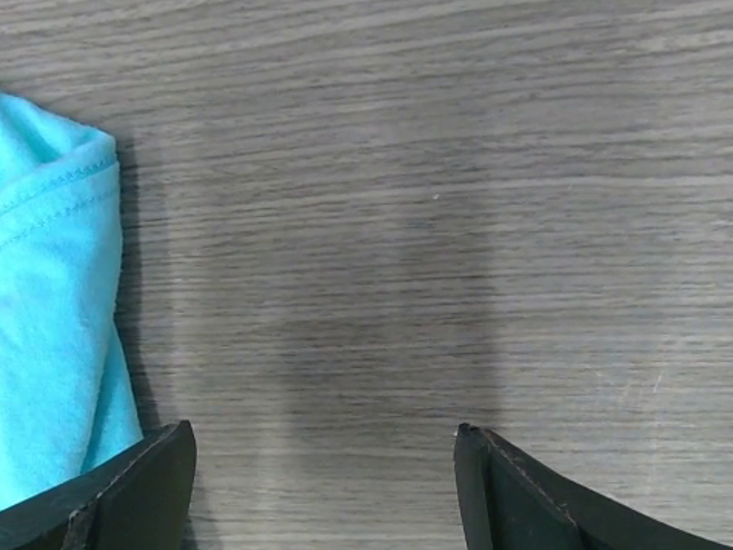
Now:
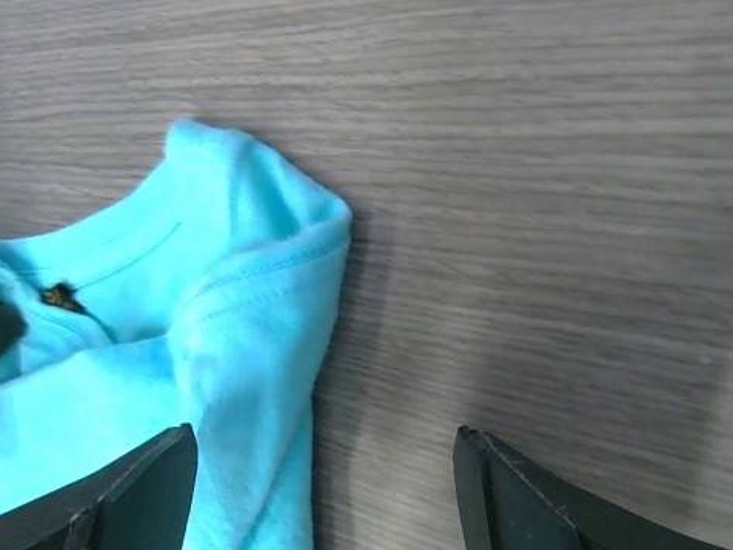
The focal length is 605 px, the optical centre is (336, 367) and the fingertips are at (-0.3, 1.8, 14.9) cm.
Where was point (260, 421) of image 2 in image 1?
[72, 342]
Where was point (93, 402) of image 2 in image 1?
out of view
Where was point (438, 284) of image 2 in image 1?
[217, 188]
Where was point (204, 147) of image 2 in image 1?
out of view
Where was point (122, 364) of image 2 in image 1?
out of view
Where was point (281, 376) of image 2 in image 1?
[83, 293]
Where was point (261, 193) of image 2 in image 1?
[17, 134]
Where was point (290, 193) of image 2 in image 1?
[48, 130]
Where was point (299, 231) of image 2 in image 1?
[67, 155]
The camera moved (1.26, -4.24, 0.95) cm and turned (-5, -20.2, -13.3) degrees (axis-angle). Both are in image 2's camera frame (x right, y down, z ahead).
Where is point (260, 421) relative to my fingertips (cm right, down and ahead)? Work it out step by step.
Match in image 1: (72, 342)
Lens distortion: small
With the camera's turn undone = (72, 342) rotated by (5, 20.2, 13.3) degrees = (315, 261)
Disparity in y = 261 - 421 = -160 px
Pixels from centre = 261 - 367 = -106 px
Depth = (focal length * move down - pixels from centre * move ahead) / disparity = (605 * (-4.24) - (-106) * 0.95) / (-160) = (-2565.2 - (-100.7)) / (-160) = -2464.5 / (-160) = 15.4 cm
Right of the camera = (x - centre x) * depth / focal length = (260 - 336) * 15.4 / 605 = -1.9 cm
Down from the camera = (y - centre y) * depth / focal length = (421 - 367) * 15.4 / 605 = 1.4 cm
From the fingertips = (right, down, depth) - fingertips = (-1.9, 1.4, 15.4) - (-0.3, 1.8, 14.9) = (-1.6, -0.4, 0.5) cm
Between the fingers? maybe
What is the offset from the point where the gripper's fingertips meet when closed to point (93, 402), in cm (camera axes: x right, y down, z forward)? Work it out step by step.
Match in image 1: out of view, so can't triangulate
Estimated depth ~ 20.1 cm
Right of the camera = (x - centre x) * depth / focal length = (93 - 336) * 20.1 / 605 = -8.1 cm
Down from the camera = (y - centre y) * depth / focal length = (402 - 367) * 20.1 / 605 = 1.2 cm
From the fingertips = (right, down, depth) - fingertips = (-8.1, 1.2, 20.1) - (-0.3, 1.8, 14.9) = (-7.8, -0.6, 5.2) cm
Between the fingers? no
